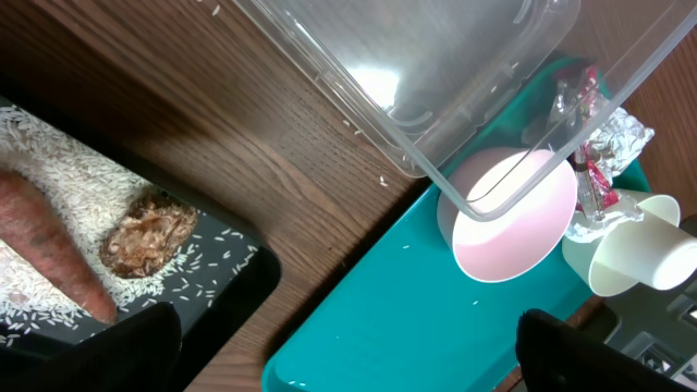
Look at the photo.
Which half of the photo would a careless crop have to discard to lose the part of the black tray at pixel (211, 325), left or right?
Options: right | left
left
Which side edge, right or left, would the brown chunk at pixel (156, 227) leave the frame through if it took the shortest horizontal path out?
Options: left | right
left
